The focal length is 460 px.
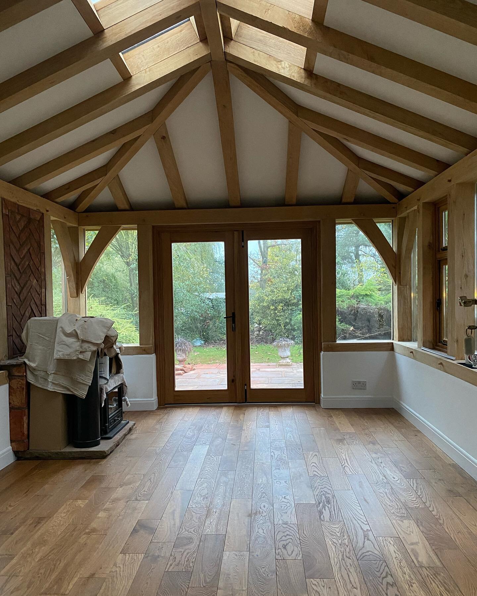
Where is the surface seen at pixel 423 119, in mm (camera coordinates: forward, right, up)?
(3559, 1434, 1388)

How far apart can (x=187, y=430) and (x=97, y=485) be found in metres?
1.42

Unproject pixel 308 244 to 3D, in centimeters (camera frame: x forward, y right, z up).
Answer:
(577, 88, 67)

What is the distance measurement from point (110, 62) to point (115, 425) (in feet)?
10.7

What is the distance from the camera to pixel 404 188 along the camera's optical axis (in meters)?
5.06

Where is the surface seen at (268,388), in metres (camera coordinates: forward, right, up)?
(5.82, 0.38, -1.15)

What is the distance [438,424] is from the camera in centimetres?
416

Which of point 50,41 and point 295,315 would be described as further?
point 295,315

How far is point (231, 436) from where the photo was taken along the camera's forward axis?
178 inches

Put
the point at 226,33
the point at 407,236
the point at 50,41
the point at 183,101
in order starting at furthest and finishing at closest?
the point at 407,236
the point at 183,101
the point at 226,33
the point at 50,41

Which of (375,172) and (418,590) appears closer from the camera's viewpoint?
(418,590)

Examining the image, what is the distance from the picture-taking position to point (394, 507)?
2982 millimetres

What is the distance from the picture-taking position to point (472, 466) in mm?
3449

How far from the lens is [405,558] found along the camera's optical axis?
2.41 meters

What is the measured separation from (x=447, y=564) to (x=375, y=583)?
0.44 metres

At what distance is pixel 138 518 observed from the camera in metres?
2.90

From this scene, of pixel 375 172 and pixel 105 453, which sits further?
pixel 375 172

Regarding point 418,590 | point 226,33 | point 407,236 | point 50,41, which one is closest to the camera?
point 418,590

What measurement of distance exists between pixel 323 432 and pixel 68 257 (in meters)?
3.55

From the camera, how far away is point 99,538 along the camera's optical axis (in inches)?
105

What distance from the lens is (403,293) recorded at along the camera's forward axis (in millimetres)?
5508

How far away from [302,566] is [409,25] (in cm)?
305

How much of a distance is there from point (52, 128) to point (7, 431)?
2.58 m
